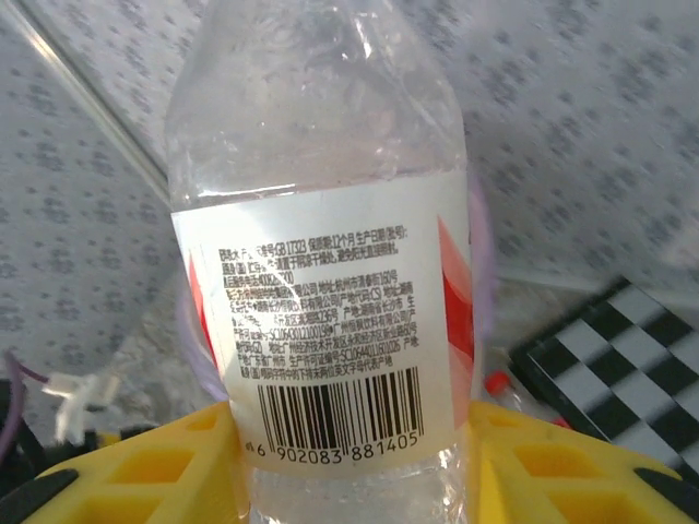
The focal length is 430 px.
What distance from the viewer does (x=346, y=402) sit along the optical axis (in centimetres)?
7.2

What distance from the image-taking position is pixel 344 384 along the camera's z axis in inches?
2.81

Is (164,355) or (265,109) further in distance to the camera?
(164,355)

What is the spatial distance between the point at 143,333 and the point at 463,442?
819 mm

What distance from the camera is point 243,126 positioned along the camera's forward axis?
77 mm

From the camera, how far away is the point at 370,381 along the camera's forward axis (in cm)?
7.2

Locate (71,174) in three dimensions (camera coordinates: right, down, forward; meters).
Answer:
(-0.475, -0.150, 0.718)

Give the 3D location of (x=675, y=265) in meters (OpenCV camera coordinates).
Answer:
(0.406, 0.004, 0.528)

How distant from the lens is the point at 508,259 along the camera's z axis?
648 mm

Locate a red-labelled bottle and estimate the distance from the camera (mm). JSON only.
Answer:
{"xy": [328, 251], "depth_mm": 67}

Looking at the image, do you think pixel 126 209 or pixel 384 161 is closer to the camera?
pixel 384 161

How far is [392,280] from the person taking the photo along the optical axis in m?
0.070

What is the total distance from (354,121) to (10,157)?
0.777 metres

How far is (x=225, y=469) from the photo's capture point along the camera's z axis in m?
0.074

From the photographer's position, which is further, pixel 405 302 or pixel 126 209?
pixel 126 209

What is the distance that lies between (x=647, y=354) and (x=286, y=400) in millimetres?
527

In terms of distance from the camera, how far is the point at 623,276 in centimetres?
53.2

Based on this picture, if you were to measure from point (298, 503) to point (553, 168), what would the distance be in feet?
1.641
